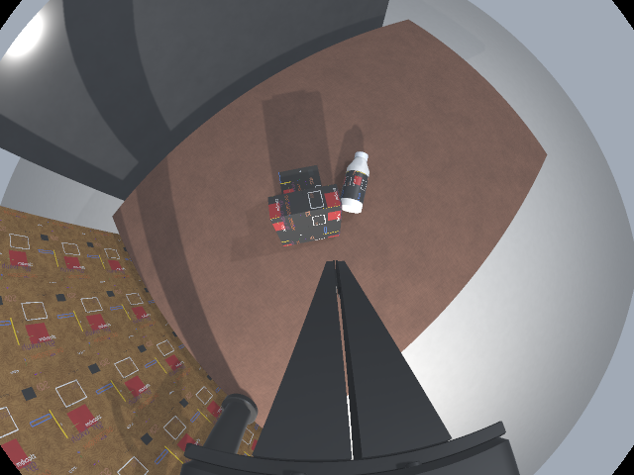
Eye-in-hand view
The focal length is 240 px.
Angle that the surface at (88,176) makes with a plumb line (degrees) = 0
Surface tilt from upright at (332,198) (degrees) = 73
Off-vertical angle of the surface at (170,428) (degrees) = 0
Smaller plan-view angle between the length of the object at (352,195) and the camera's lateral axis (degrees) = 76
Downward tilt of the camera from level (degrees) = 83
